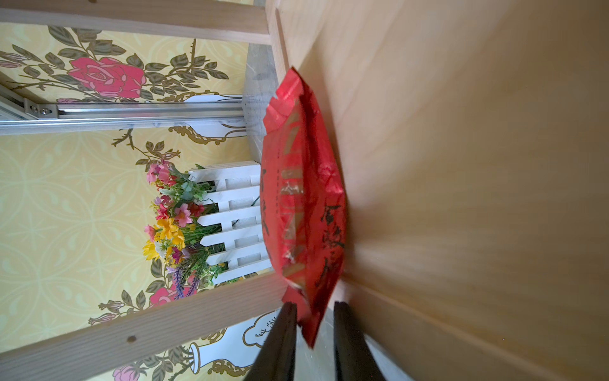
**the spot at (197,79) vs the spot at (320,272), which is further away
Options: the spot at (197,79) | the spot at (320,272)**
the spot at (197,79)

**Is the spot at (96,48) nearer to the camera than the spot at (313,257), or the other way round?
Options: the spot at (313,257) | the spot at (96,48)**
the spot at (313,257)

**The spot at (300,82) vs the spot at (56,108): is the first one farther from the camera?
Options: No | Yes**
No

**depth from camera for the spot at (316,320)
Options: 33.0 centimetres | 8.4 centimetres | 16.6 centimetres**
8.4 centimetres

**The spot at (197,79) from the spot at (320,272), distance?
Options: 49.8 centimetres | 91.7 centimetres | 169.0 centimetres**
49.8 centimetres

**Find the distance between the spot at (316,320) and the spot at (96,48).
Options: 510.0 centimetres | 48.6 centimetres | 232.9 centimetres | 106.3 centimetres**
48.6 centimetres

